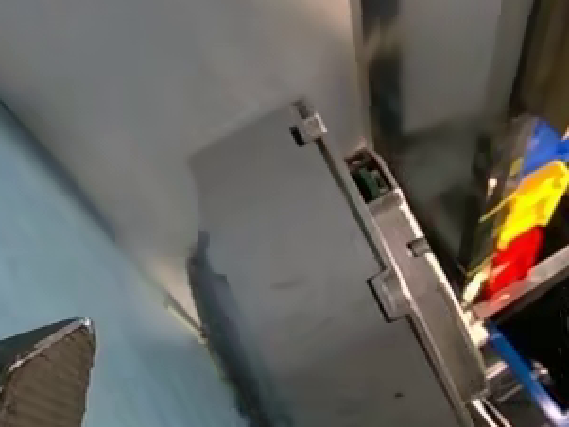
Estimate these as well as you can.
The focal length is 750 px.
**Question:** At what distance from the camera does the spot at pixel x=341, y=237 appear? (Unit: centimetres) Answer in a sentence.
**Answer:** In camera coordinates, the spot at pixel x=341, y=237 has a depth of 10.9 cm.

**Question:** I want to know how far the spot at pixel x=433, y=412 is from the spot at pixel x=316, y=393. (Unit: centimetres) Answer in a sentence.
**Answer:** The direct distance between the spot at pixel x=433, y=412 and the spot at pixel x=316, y=393 works out to 1.9 cm.

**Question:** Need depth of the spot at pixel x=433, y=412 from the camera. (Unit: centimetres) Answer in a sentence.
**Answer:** The distance between the camera and the spot at pixel x=433, y=412 comes out to 11.3 cm.

